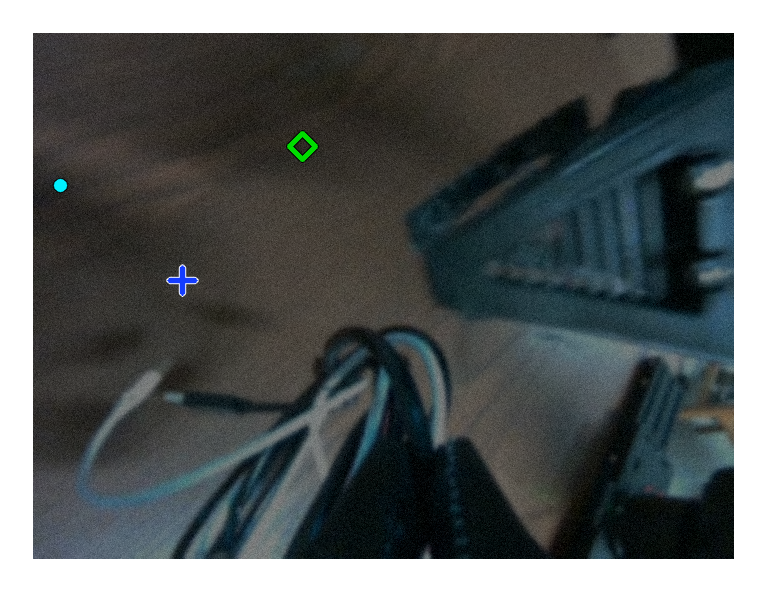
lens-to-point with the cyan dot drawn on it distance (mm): 260
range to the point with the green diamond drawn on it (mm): 345
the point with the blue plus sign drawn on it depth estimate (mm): 281
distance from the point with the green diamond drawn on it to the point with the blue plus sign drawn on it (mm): 130
